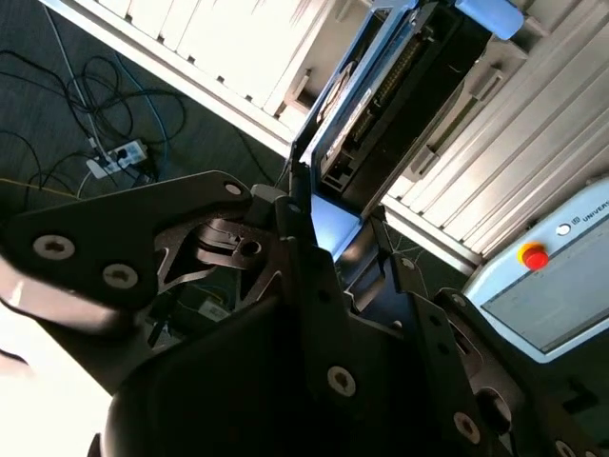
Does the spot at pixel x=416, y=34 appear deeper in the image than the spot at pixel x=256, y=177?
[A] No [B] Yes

[A] No

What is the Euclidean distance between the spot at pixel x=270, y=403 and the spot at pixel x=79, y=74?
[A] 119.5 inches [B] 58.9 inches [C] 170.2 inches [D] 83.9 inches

[B] 58.9 inches

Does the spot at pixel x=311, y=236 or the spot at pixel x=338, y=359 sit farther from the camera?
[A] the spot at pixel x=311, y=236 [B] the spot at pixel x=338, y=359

[A] the spot at pixel x=311, y=236

